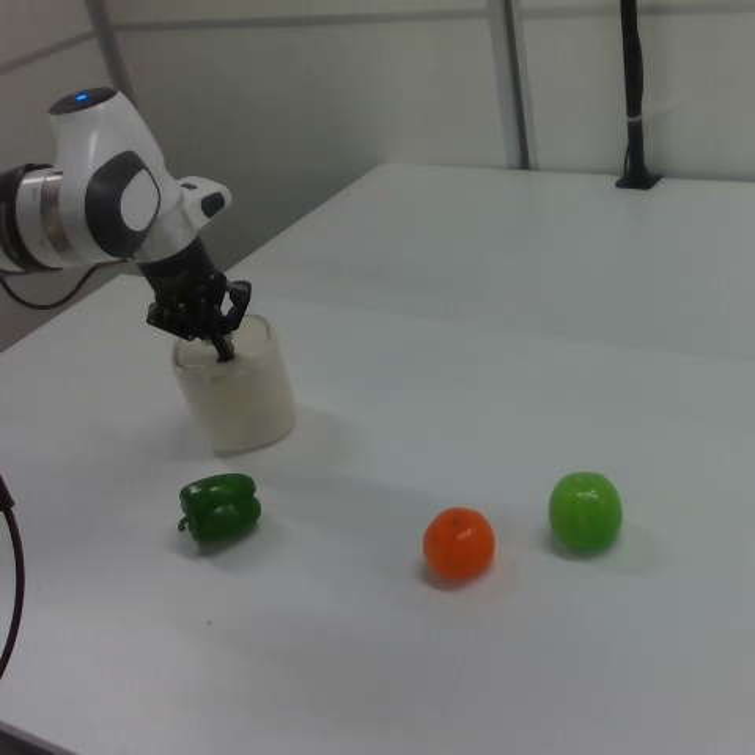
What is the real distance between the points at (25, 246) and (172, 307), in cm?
22.7
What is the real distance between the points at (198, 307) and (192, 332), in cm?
4.2
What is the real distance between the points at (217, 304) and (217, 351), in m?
0.076
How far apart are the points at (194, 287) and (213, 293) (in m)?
0.038
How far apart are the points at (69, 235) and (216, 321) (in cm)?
25.9
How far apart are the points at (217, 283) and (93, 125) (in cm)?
24.1
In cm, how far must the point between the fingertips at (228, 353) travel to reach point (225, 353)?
1.2
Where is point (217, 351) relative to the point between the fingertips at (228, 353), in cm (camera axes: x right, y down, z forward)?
-0.8, -0.1, -1.9
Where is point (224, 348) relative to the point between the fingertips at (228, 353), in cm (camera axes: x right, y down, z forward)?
0.0, -0.5, -2.1
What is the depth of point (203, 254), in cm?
108.9
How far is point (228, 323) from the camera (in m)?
1.154
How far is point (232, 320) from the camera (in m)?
1.152
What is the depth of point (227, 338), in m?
1.177
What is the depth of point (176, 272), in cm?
106.5
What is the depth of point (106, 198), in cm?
90.1
